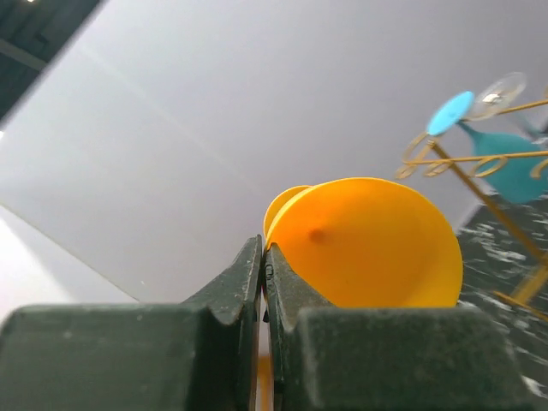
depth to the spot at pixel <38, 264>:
64.7 cm.
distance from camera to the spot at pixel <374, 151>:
81.6 cm.
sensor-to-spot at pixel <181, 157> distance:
77.1 cm.
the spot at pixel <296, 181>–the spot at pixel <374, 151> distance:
20.4 cm.
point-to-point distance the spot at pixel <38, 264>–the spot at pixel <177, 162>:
34.5 cm.
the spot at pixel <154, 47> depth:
73.9 cm.
